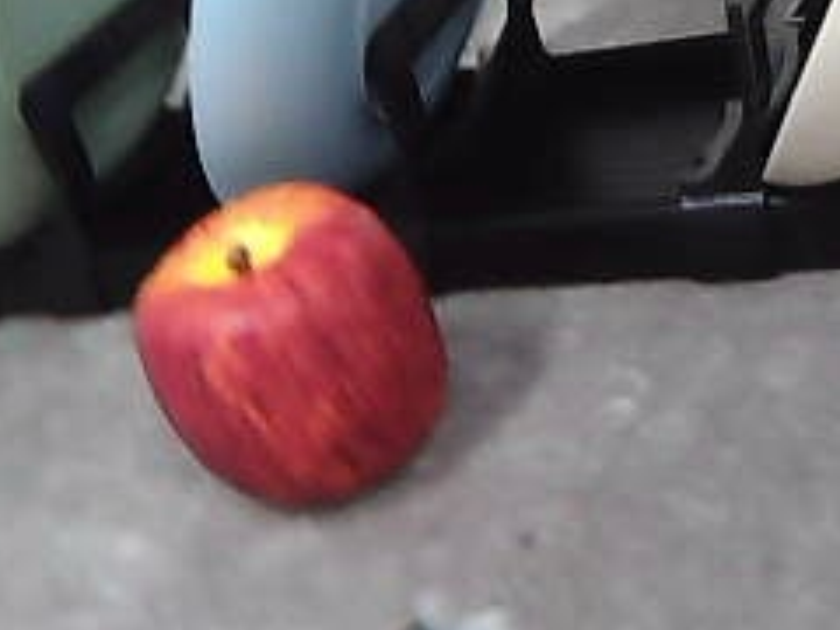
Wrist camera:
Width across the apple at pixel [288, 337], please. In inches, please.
3 in
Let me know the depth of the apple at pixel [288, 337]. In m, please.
0.35 m
